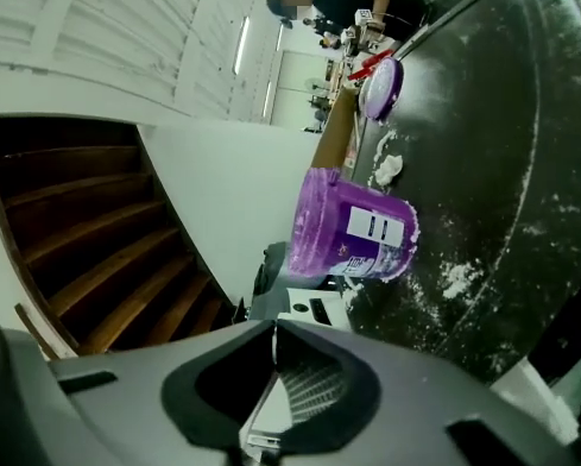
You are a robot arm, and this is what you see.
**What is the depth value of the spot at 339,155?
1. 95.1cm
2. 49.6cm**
1

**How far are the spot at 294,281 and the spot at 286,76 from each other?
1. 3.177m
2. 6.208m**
2

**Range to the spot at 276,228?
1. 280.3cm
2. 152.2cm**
2

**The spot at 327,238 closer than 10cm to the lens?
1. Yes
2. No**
2

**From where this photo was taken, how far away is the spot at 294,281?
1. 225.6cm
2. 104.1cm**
2

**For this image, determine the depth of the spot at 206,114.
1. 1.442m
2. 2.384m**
2

